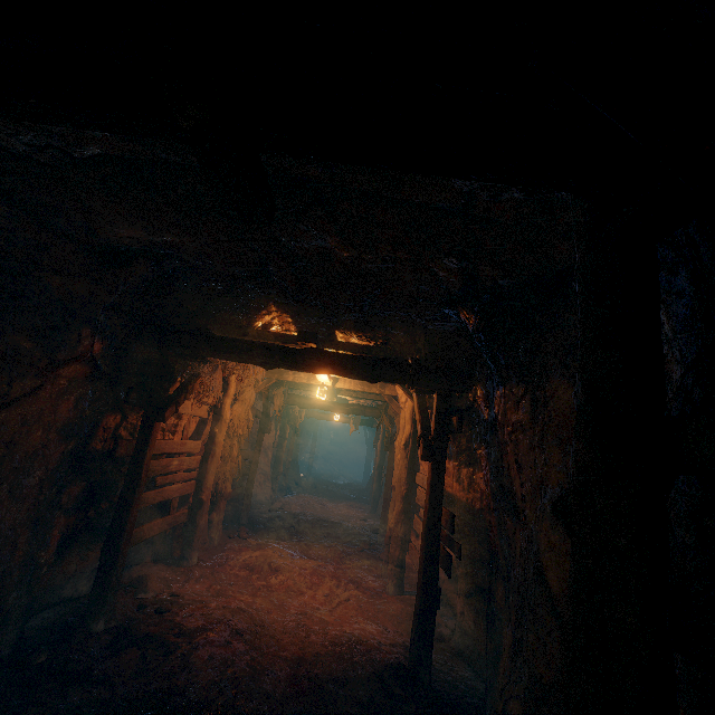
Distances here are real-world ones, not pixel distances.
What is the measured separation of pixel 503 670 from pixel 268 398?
340 inches

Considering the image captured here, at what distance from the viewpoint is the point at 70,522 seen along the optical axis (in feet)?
16.1

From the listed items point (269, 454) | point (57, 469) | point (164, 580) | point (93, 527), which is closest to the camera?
point (57, 469)

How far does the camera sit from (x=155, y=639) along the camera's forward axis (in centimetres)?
444

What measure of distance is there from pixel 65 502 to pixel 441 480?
195 inches

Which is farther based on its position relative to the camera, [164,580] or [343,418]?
[343,418]

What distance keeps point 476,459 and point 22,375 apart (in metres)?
5.46

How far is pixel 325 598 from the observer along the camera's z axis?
6566 millimetres

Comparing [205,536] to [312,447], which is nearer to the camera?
[205,536]

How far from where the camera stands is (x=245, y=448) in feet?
34.4

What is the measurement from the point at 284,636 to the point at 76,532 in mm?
3302

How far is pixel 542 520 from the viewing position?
2.94 metres

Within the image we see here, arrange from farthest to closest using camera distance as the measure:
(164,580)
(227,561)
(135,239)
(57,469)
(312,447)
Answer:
(312,447), (227,561), (164,580), (57,469), (135,239)

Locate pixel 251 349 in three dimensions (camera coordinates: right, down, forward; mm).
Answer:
(-1483, -118, 5023)

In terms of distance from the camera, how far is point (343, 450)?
101ft

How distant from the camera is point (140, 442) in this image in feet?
16.7

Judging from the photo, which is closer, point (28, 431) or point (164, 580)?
point (28, 431)

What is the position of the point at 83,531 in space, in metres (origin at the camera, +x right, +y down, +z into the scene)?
(-3.97, 2.52, 5.18)

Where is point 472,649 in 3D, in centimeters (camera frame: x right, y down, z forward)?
(166, 422, 517)

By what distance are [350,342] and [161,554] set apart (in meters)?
5.78

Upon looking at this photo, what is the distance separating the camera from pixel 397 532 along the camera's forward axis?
23.6 ft

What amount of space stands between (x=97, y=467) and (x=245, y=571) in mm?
3814

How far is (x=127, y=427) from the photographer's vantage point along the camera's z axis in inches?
211
